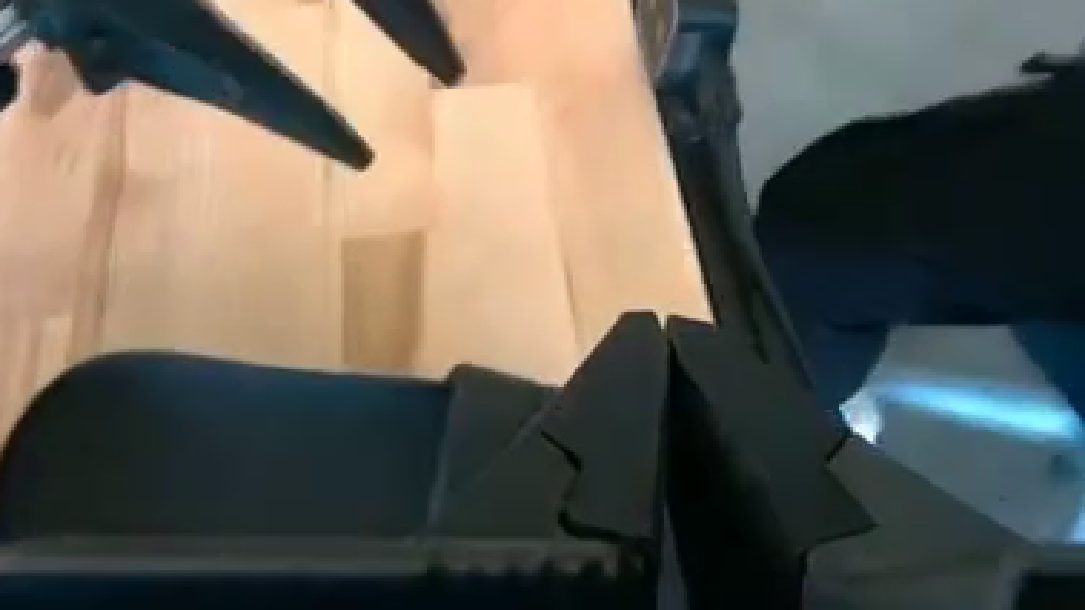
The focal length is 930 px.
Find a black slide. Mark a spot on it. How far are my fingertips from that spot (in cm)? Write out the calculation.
Where the fingertips would meet: at (679, 363), depth ≈ 11.0 cm
Black slide: at (219, 448), depth ≈ 27.3 cm
Ahead = object depth − fingertip depth = 27.3 − 11.0 = 16.3 cm
Right of the fingertips ≈ -12.1 cm
Down from the fingertips ≈ 5.4 cm
Total distance = √(ahead² + right² + down²) = √(16.3² + (-12.1)² + 5.4²) = 21.0 cm
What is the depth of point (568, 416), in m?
0.076
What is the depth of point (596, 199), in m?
0.370
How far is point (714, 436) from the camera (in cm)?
7.8
